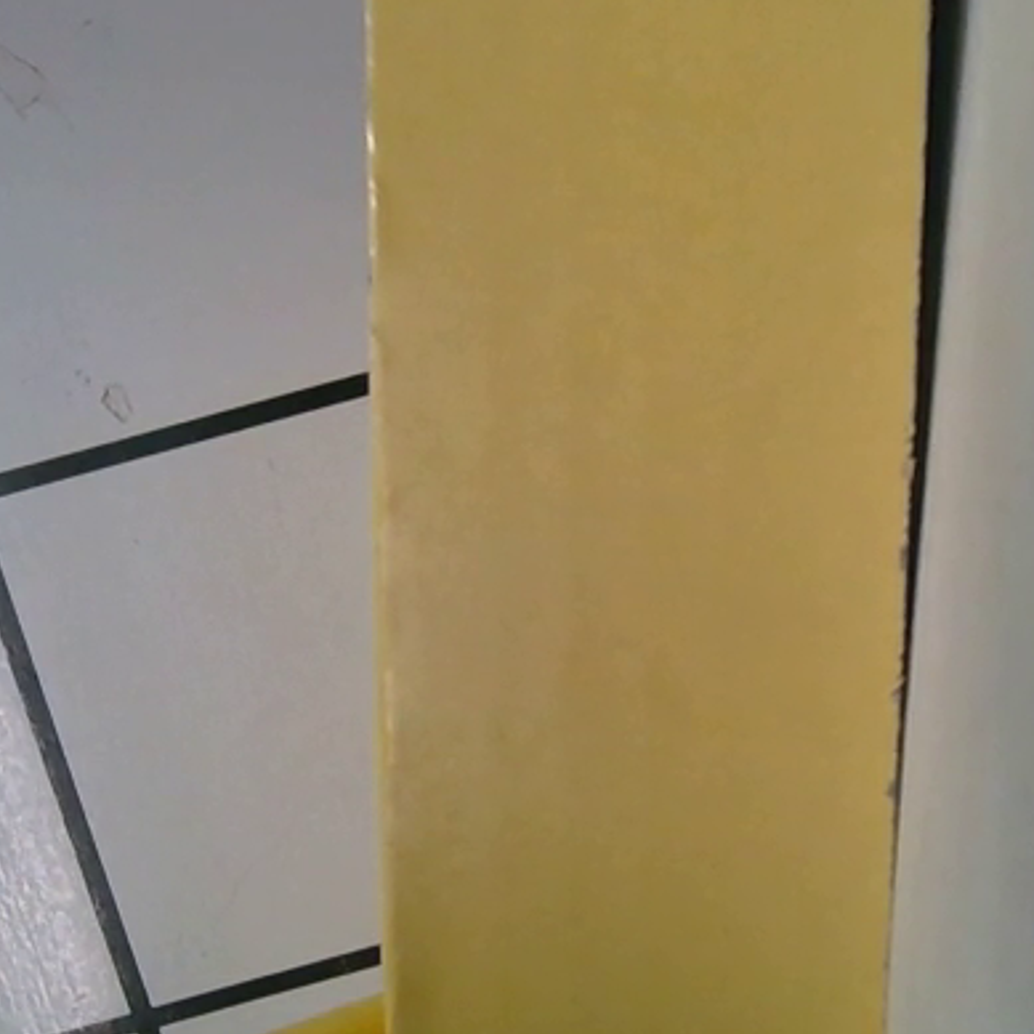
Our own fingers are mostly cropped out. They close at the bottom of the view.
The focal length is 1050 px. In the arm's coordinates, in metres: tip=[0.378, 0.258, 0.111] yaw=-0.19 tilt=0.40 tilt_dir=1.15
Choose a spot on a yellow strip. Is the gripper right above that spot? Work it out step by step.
Yellow strip: pixel (649, 187)
Spot straight below the gripper: (571, 787)
Offset right in the image ≈ -0.002 m
Offset up in the image ≈ 0.059 m
Image right, in the arm's axes = (cos(yaw), sin(yaw)) = (cos(-0.19), sin(-0.19)) = (0.982, -0.189)
Image up, in the arm's axes = (-sin(yaw), cos(yaw)) = (0.189, 0.982)
Move = offset right * image right + offset up * image up = -0.002 * (0.982, -0.189) + 0.059 * (0.189, 0.982) = (0.009, 0.058) m
Goal = tip + move = (0.378, 0.258) + (0.009, 0.058) = (0.387, 0.316) m
Distance to move = sqrt(0.009^2 + 0.058^2) = 0.059 m
Lined up (within 0.02 m)? 0.059 >= 0.02, so no
